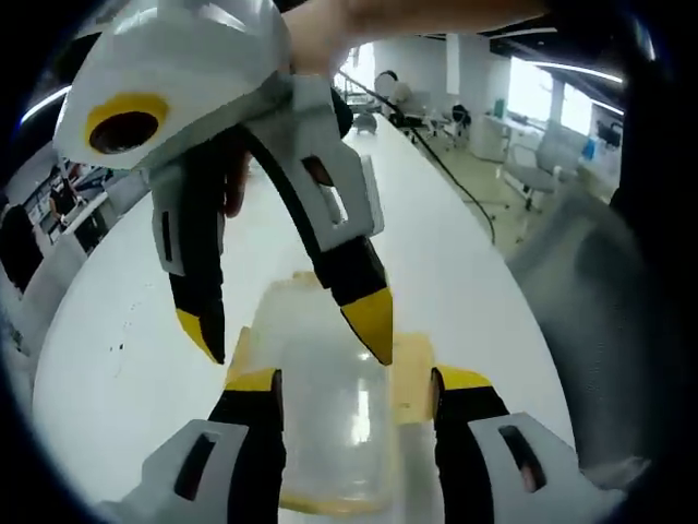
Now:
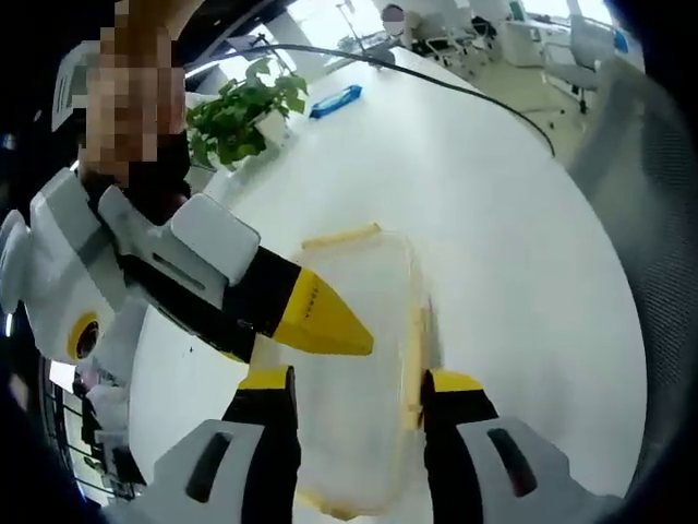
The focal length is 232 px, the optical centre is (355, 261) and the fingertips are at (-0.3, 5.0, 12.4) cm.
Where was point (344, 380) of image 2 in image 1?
[318, 387]
